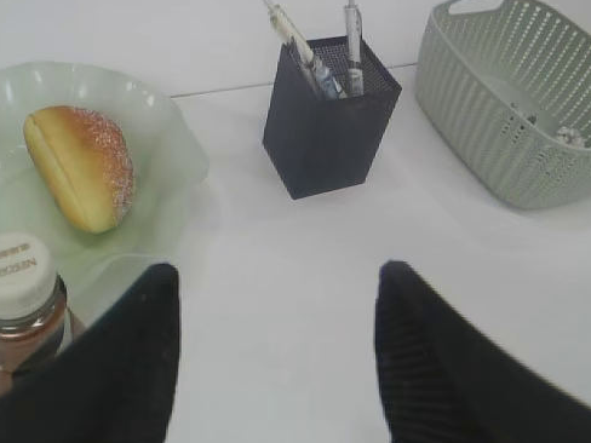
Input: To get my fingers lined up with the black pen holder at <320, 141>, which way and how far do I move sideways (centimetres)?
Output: right: 3.4 centimetres
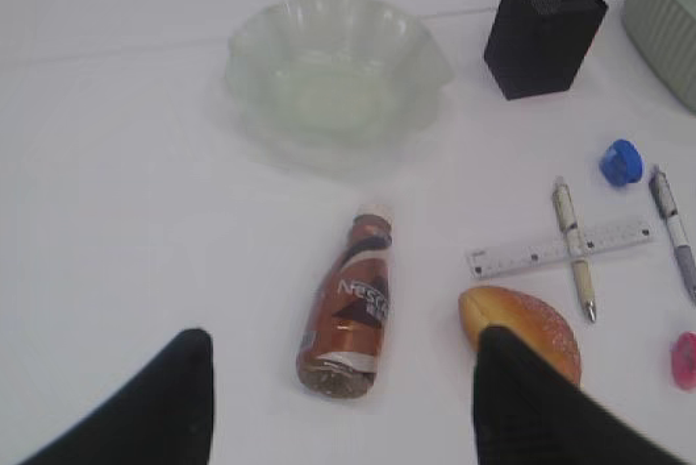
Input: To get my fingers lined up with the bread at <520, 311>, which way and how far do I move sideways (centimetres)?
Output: right: 13.2 centimetres
